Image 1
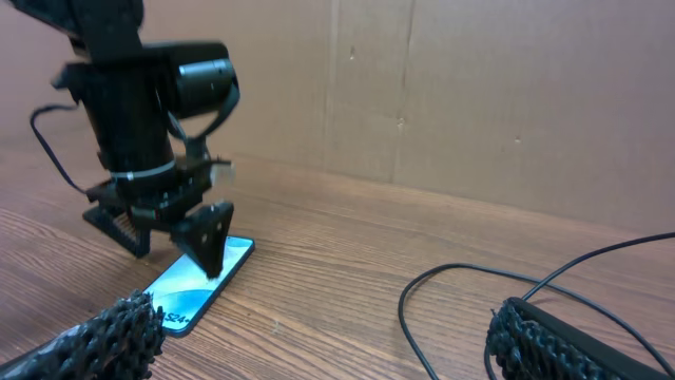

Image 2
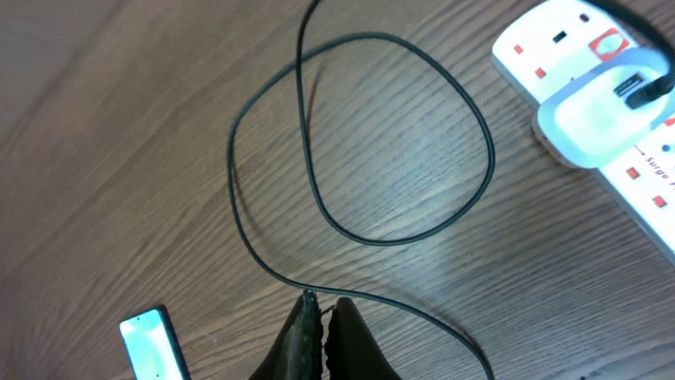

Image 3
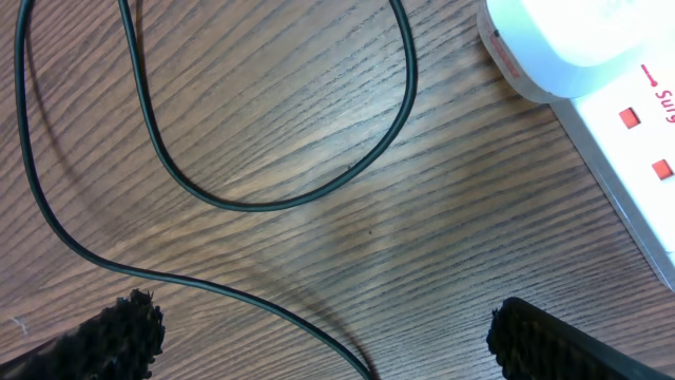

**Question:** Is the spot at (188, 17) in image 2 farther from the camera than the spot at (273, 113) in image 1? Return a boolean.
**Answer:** false

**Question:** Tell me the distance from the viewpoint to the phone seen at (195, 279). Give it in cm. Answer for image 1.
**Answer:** 37.3

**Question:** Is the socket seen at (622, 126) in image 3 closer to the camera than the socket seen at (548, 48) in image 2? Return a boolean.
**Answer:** true

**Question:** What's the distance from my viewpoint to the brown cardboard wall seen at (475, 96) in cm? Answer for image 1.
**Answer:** 55.1

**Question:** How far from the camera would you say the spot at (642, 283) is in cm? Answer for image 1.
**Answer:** 40.4

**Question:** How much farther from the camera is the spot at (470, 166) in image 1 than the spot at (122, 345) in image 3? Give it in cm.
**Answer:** 51.3

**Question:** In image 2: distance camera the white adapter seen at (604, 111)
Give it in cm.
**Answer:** 19.4

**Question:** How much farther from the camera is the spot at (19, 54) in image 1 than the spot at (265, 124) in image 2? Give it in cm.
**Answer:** 46.5

